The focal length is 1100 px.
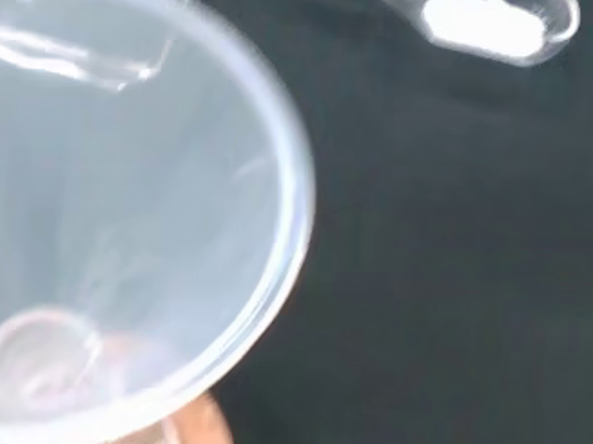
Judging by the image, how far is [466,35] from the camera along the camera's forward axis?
0.410m

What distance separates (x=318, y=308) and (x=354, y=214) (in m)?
0.039

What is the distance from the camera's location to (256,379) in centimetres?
32.7

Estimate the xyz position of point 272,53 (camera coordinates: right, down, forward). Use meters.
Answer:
(-0.008, -0.060, 0.399)

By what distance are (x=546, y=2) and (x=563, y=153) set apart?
62 mm

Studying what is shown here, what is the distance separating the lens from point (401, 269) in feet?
1.168

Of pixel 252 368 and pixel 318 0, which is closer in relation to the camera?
pixel 252 368

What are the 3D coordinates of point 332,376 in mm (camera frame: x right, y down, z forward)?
(11, 47, 331)

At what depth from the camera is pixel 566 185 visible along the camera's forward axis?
38.3cm

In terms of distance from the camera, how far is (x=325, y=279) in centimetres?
35.0

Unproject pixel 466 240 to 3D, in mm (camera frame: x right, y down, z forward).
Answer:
(56, 6, 366)

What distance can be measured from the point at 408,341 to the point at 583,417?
2.24 inches

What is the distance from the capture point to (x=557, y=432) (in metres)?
0.330

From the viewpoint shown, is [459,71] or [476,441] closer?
[476,441]

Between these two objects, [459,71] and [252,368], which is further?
[459,71]

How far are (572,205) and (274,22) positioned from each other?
12.4cm

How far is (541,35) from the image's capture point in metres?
0.413

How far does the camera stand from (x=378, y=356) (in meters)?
0.337

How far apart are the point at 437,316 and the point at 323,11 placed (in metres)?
0.129

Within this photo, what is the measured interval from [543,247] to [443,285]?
38mm

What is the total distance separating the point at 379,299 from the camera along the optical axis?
1.144 ft
